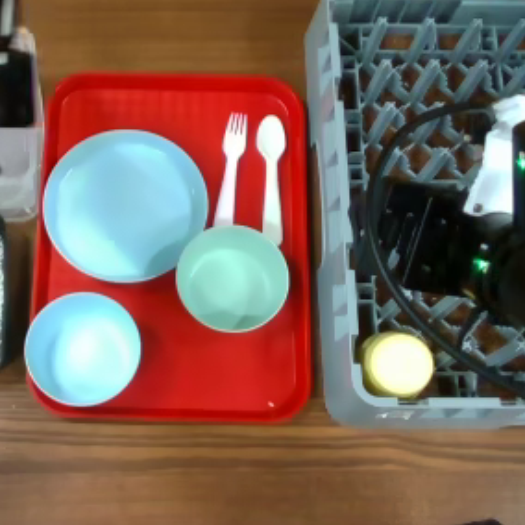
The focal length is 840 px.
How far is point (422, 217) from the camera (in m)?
0.538
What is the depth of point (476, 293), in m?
0.525
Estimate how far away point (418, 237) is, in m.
0.541
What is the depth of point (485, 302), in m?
0.521
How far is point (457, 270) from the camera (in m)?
0.537
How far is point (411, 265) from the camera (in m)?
0.546
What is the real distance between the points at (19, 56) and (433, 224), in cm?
38.4
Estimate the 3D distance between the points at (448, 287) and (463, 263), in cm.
3.3
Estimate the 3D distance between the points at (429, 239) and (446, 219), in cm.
1.6
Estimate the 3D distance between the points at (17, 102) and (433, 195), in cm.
37.6
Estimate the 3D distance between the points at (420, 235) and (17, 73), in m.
0.379
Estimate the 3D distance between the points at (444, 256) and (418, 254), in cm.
1.9
